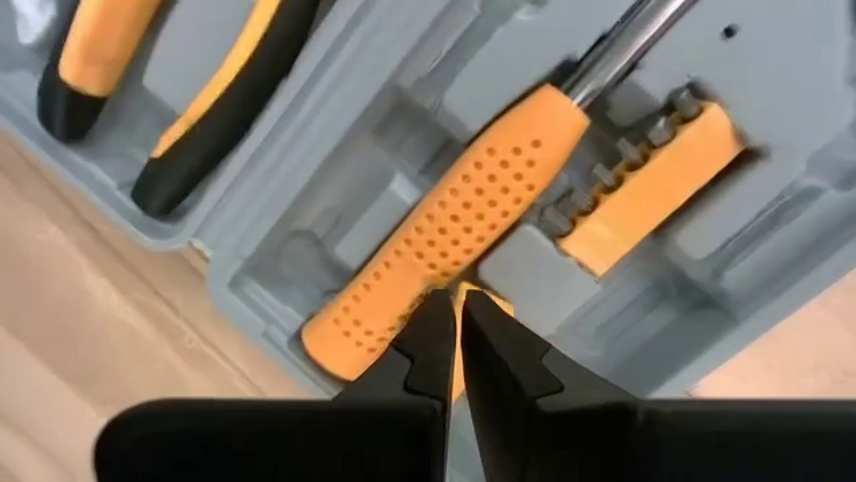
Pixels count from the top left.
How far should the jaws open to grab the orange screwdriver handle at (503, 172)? roughly 0.8 in
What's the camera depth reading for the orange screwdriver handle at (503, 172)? roughly 4.3 in
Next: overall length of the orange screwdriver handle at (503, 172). roughly 4.0 in
